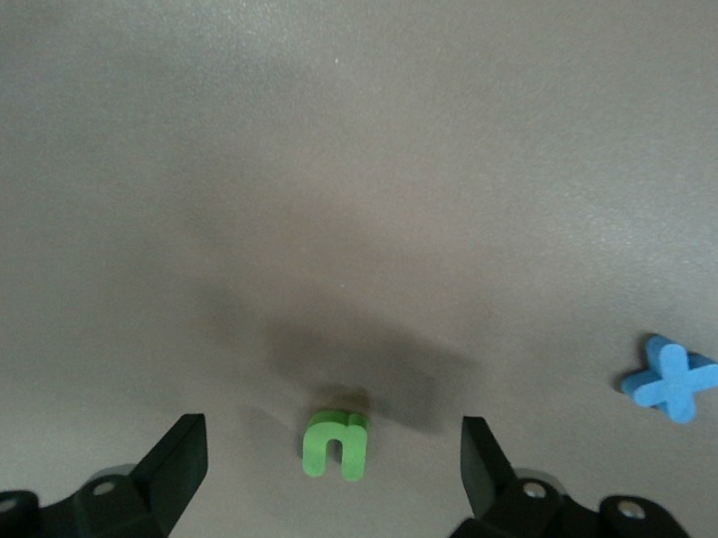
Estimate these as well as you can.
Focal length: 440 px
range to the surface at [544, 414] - 15.8 cm
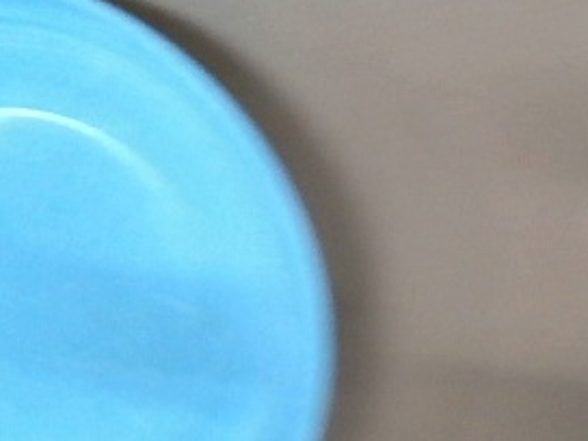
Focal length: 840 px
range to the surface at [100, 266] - 26.5 cm
